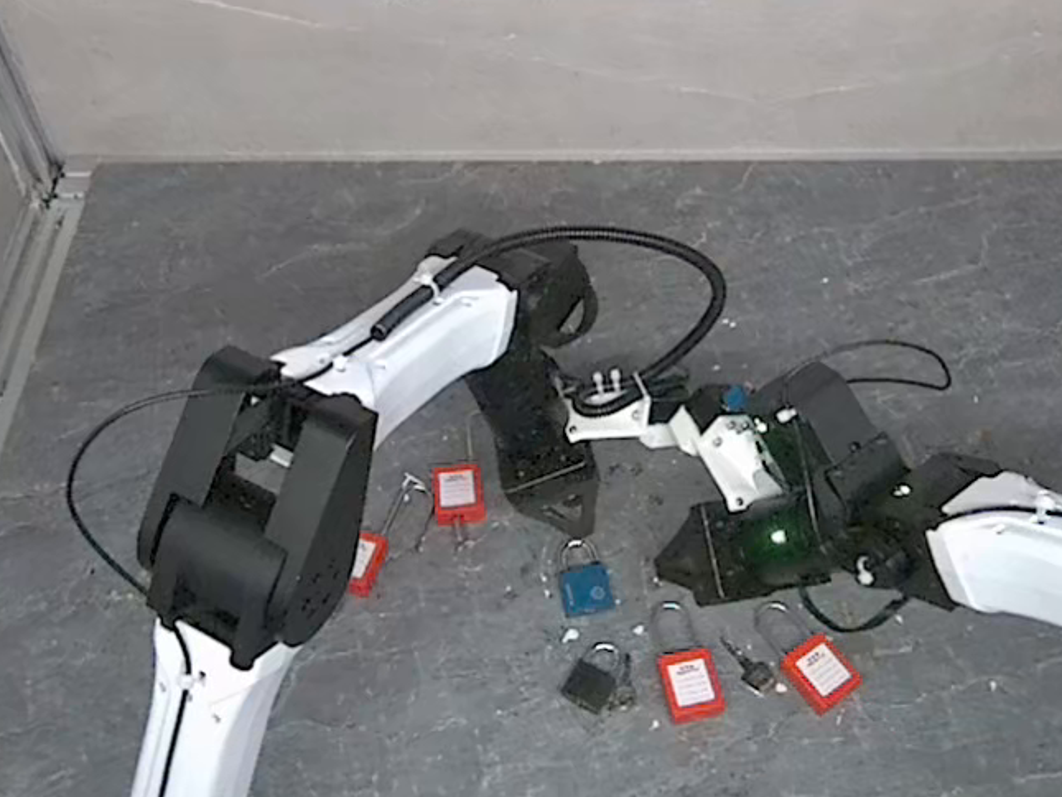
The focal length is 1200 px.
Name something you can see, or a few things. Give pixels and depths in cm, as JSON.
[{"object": "blue padlock", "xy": [588, 587], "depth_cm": 93.0}, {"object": "small black padlock", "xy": [591, 680], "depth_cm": 89.2}]
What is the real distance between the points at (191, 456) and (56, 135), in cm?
77.7
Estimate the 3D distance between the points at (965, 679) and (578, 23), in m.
0.655
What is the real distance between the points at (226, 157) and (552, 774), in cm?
71.9
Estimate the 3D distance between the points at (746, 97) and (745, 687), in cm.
58.6
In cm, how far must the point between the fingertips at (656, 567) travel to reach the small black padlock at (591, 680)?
9.8
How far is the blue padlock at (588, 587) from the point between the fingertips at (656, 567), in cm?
7.1
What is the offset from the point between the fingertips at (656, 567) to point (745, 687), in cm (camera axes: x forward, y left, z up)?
0.3, -6.6, -9.0
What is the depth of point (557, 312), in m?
0.802
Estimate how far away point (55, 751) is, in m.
0.863
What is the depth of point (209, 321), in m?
1.117
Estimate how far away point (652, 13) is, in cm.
112.9
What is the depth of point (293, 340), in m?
1.095
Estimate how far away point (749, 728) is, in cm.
87.3
